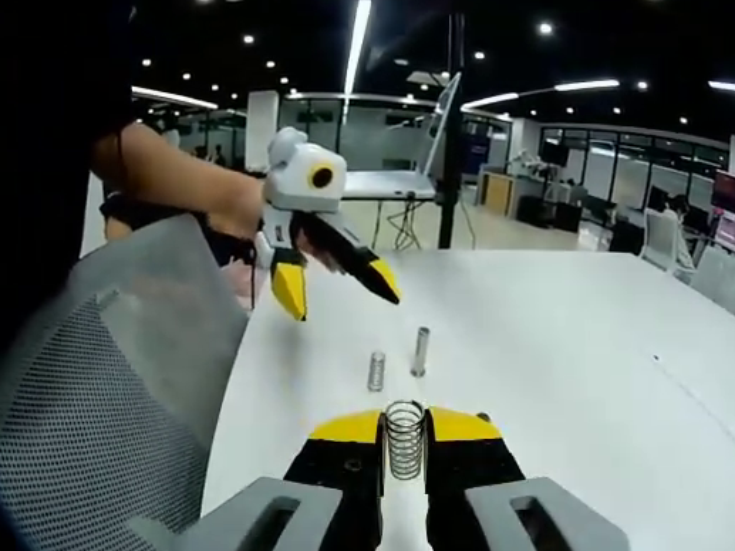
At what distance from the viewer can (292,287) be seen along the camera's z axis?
22.7cm

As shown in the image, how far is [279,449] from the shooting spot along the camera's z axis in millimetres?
216

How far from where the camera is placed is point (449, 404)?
27.0 cm

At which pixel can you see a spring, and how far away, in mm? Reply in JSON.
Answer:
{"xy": [405, 440], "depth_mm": 109}

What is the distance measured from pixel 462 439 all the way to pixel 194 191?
0.357 m

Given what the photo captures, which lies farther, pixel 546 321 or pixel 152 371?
pixel 546 321

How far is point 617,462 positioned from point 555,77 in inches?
225.91

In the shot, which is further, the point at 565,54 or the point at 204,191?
the point at 565,54

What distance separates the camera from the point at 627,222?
136.28 inches

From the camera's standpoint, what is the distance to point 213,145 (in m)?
5.017

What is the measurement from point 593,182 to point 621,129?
1.302m

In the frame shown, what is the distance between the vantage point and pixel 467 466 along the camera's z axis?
6.7cm

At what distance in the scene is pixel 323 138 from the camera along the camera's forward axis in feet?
17.959

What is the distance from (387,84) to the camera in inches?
197.95

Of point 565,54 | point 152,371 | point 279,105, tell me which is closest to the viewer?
point 152,371

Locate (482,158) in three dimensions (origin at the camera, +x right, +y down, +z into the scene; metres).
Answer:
(2.303, -2.416, 5.492)

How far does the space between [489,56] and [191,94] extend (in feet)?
17.929

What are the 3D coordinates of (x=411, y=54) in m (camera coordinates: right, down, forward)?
(0.642, -3.724, 4.026)
